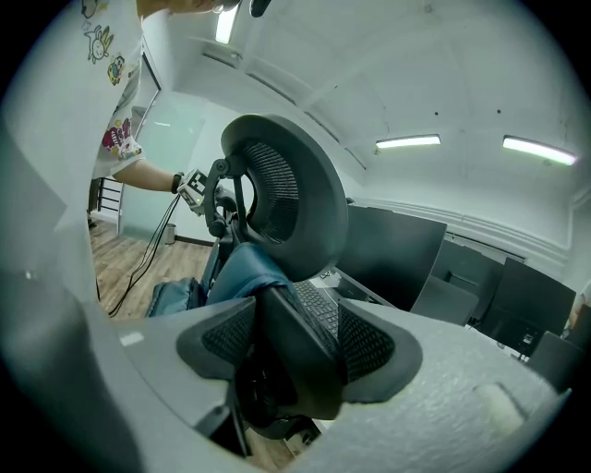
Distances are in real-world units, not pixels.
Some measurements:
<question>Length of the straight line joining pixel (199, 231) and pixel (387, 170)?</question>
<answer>Roughly 14.5 ft in a straight line.</answer>
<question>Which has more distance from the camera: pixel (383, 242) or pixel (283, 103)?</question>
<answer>Pixel (283, 103) is the more distant one.</answer>
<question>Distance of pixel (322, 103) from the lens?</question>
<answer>Looks like 7.2 ft.</answer>
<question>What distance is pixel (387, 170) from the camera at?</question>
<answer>That's 10.1 ft.</answer>
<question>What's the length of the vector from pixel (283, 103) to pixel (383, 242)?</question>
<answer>~10.6 ft</answer>
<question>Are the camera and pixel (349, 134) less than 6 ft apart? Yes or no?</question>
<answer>no</answer>
